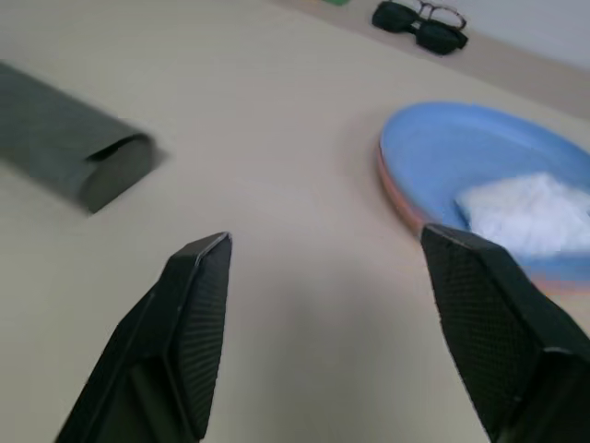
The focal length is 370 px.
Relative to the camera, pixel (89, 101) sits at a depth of 290 mm.
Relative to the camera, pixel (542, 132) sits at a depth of 334 mm.
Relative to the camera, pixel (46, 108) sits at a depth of 237 mm.
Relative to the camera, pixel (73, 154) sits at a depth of 215 mm.
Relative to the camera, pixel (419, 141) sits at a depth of 318 mm.
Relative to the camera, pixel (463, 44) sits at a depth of 540 mm.
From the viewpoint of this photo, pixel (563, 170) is 319 mm away.
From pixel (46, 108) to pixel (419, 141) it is 286 mm.
